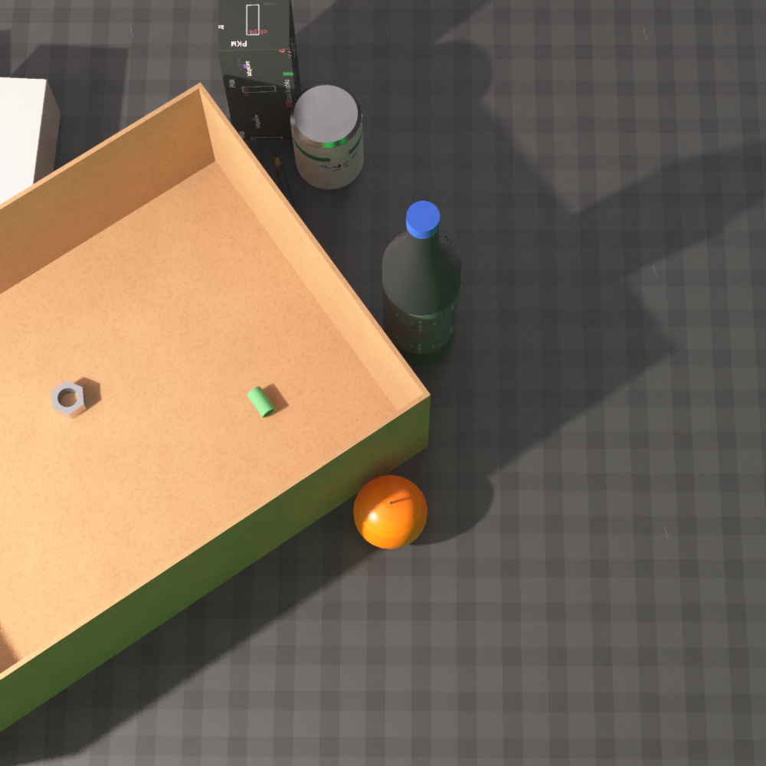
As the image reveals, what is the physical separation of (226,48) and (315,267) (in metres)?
0.233

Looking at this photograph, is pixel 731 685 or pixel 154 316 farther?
pixel 154 316

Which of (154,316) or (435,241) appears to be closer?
(435,241)

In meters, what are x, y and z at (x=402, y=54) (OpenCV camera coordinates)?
(0.022, -0.364, 1.993)

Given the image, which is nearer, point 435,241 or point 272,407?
point 435,241

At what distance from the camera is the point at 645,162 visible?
1948mm

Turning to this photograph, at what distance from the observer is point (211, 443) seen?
6.066 feet

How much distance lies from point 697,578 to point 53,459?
667mm

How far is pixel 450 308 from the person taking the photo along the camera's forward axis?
1.752 meters

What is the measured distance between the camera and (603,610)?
5.882ft

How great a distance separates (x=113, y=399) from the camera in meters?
1.865

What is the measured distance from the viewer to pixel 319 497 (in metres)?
1.756

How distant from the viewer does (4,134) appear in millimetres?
1877

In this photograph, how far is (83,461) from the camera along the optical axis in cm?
184.4

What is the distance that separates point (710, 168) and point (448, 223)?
0.957 ft

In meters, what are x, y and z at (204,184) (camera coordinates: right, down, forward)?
(-0.193, -0.214, 1.941)

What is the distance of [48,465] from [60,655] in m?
0.251

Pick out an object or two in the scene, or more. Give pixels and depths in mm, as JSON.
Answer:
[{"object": "box", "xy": [259, 66], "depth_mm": 1803}, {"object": "nut", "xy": [61, 393], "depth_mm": 1857}]
